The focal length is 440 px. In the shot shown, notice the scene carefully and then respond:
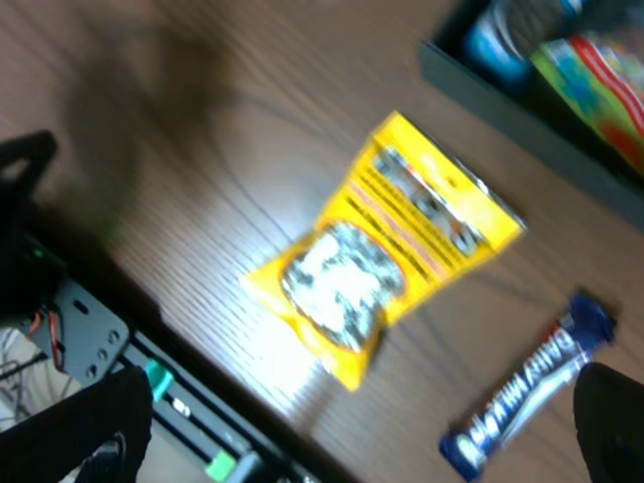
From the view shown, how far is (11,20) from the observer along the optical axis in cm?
36.5

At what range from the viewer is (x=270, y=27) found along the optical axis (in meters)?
0.313

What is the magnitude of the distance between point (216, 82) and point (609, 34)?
0.846 ft

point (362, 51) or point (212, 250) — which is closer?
point (362, 51)

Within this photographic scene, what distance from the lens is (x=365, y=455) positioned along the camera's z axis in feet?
1.109

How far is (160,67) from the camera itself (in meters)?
0.338

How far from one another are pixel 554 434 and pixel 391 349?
131mm

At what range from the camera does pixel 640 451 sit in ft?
0.218

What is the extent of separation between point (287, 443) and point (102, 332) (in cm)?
17.0

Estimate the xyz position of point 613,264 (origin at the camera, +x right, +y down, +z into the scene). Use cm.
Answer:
(19.6, 1.6, 27.6)

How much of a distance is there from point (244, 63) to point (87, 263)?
0.211 metres

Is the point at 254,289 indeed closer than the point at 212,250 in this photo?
Yes

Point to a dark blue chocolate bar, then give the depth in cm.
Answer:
(529, 387), 27.5 cm

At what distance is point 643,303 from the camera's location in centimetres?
27.4

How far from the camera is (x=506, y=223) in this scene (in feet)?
0.911

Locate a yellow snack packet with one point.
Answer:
(380,248)

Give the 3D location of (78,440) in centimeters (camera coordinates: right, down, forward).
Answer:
(-4.2, 3.4, 7.8)

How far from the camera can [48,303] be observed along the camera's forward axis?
0.358 meters

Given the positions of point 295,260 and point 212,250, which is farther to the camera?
point 212,250
